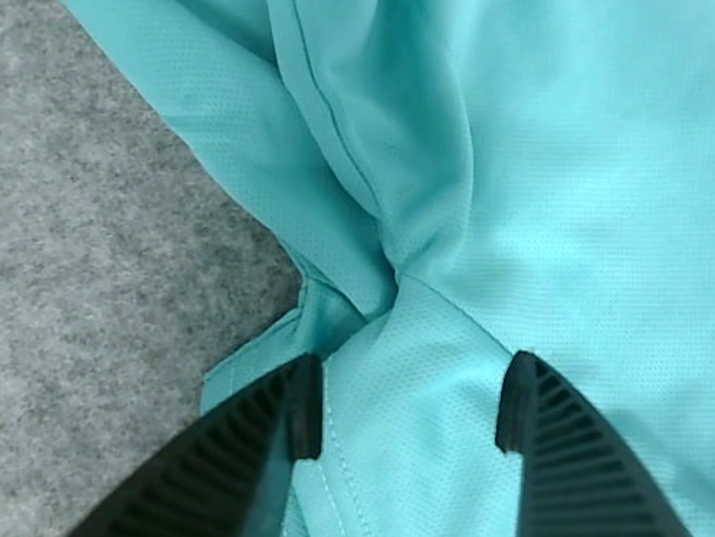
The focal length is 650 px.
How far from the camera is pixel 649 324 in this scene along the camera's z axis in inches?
6.28

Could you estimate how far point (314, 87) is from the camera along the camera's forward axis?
5.84 inches

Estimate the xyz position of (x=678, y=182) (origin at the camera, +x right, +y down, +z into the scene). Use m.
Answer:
(0.082, -0.022, 0.164)

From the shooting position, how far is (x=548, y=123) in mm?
159

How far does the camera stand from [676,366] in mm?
159

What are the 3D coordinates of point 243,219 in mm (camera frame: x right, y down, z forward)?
(-31, -13, 178)

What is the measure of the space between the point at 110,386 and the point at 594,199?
0.133 meters

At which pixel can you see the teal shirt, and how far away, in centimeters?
[579, 167], 15.9 centimeters

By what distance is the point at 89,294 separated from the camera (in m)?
0.175

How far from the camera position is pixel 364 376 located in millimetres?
147

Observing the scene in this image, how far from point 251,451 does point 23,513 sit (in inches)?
4.09

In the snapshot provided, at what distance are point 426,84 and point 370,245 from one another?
4.0 cm

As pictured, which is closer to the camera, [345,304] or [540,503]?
[540,503]

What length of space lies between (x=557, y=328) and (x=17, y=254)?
0.456 ft

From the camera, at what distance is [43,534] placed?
17.1cm

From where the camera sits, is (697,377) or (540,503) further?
(697,377)

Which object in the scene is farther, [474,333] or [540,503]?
[474,333]

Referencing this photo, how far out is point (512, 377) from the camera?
0.119 metres
